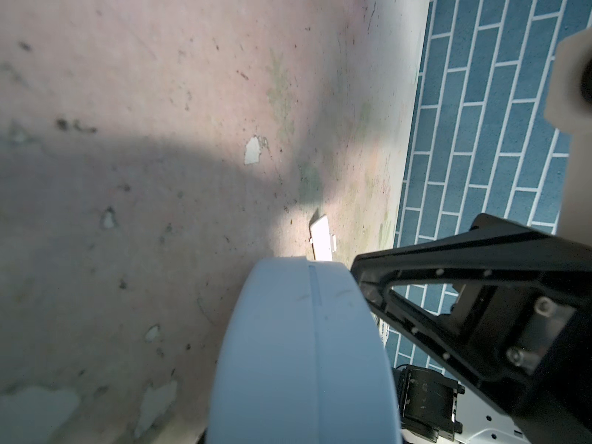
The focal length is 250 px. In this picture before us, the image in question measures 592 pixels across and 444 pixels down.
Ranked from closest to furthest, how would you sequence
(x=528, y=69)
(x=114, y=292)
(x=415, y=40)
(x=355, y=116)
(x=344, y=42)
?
(x=114, y=292)
(x=344, y=42)
(x=355, y=116)
(x=415, y=40)
(x=528, y=69)

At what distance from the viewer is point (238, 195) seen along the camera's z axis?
0.101 metres

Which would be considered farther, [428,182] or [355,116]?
[428,182]

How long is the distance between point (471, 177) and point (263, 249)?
592mm

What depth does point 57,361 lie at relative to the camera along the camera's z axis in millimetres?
56

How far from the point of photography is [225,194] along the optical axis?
95mm

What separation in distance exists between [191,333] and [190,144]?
2.39 inches

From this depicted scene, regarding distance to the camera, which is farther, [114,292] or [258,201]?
[258,201]

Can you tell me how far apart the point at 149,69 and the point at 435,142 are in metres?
0.627

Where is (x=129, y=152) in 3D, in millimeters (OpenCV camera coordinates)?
(-42, -16, 65)

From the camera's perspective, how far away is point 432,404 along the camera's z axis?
266 mm

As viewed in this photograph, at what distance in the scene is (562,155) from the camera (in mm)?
465

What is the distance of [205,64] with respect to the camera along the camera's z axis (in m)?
0.081

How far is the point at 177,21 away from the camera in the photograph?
0.235 feet

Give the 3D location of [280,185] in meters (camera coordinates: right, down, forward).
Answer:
(-0.008, -0.017, 0.127)

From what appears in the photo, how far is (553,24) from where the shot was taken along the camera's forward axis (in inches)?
17.60

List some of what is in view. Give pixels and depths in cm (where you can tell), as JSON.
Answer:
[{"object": "alarm", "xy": [305, 346]}, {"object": "white cover plate", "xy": [323, 238], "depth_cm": 18.6}]

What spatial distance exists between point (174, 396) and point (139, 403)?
0.013 m
